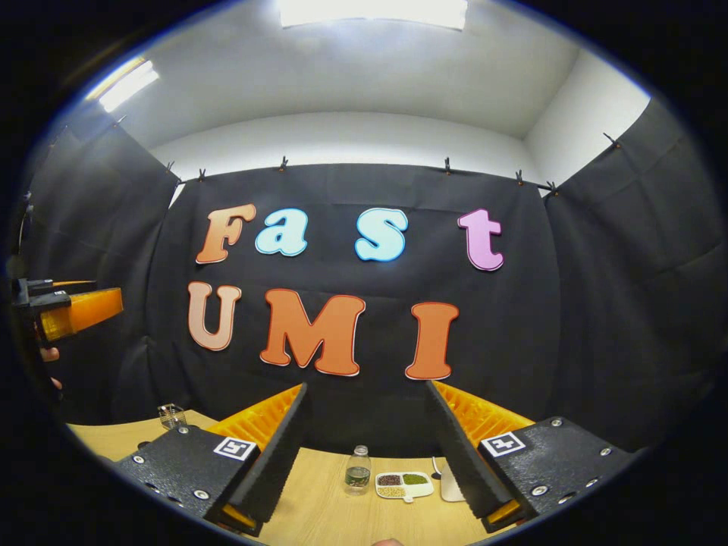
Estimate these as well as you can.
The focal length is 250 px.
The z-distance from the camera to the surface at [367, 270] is 0.74m.
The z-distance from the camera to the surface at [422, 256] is 0.75m.
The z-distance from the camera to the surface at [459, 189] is 0.87m.
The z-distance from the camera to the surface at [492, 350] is 0.64m.
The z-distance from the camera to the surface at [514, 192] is 0.87m.
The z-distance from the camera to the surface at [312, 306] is 0.70m.
